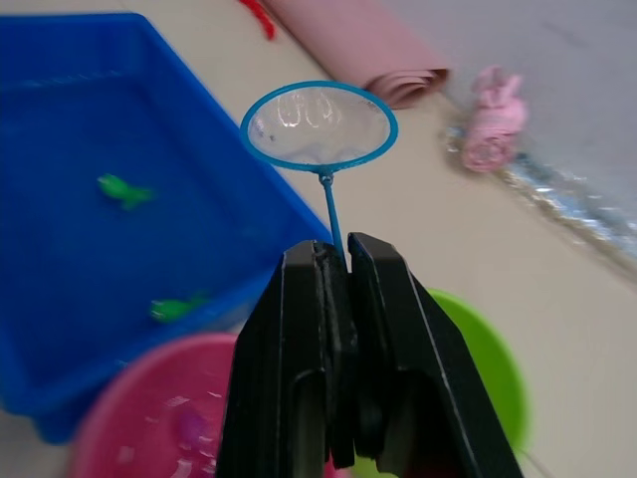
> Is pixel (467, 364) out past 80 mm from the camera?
no
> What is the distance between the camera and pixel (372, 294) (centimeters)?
6.7 cm
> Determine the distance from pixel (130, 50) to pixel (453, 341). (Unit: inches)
16.2 in
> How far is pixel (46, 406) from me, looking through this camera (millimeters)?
168 mm
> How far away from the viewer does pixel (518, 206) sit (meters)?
0.561 m
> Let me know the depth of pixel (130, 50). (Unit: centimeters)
36.6 cm
